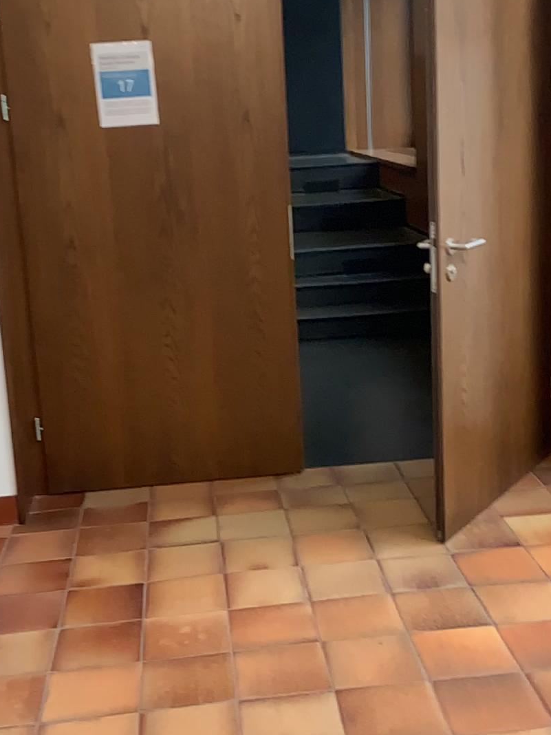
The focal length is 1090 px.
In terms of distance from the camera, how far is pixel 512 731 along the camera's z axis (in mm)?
2618

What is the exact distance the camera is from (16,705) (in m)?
2.85

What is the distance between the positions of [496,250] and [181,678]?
6.48 ft

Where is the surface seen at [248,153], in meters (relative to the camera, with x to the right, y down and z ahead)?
(-0.10, -0.81, 4.11)

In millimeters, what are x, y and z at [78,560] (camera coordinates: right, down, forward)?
(-663, 648, 3729)

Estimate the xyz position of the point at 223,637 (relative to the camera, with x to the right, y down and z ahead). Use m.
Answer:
(-0.15, 0.77, 3.15)

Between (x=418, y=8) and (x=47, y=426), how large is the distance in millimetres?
2113

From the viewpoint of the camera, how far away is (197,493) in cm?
428

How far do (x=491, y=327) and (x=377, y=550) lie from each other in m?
0.91

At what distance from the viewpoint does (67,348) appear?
424cm

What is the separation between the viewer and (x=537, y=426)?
439cm

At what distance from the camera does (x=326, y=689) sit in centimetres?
284

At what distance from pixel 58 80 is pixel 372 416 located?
1778 mm

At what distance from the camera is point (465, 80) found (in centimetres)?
351

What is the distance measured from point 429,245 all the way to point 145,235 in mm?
1177

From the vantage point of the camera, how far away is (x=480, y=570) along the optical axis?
11.4 ft

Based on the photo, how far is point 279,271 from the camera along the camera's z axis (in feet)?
13.9
